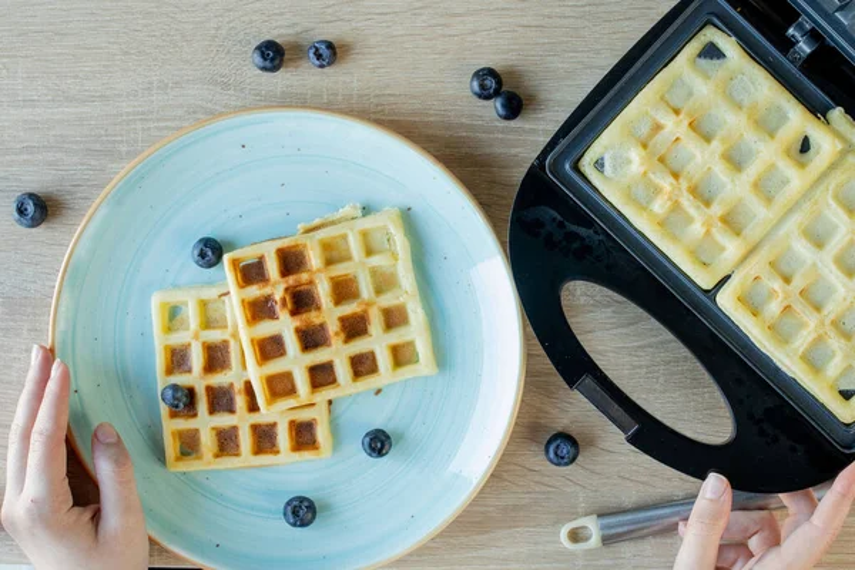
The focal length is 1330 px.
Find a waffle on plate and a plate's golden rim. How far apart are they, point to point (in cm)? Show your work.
Waffle on plate: pixel (329, 309), depth ~ 75.6 cm
Plate's golden rim: pixel (346, 118), depth ~ 74.7 cm
Difference across the image ~ 10.8 cm
Depth difference = 75.6 - 74.7 = 0.9 cm
Distance = sqrt(difference across the image**2 + depth difference**2) = sqrt(10.8**2 + 0.9**2) = 10.8 cm
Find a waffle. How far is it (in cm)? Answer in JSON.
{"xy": [710, 157], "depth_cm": 68.3}
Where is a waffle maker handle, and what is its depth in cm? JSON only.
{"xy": [609, 265], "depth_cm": 70.9}
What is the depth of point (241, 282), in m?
0.76
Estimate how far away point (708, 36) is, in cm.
67.7
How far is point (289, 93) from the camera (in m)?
0.78
